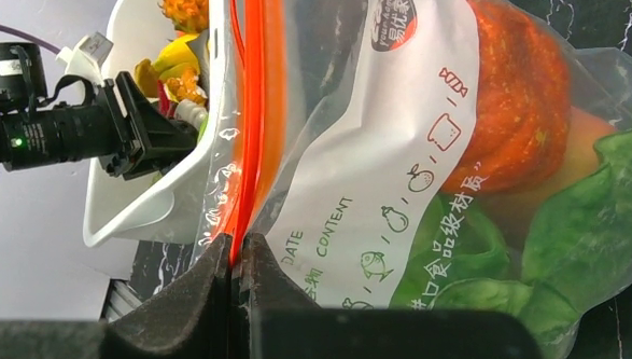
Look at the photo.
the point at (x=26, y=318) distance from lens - 71 centimeters
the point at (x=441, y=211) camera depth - 16 centimeters
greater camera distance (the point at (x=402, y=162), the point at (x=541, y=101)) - the point at (x=541, y=101)
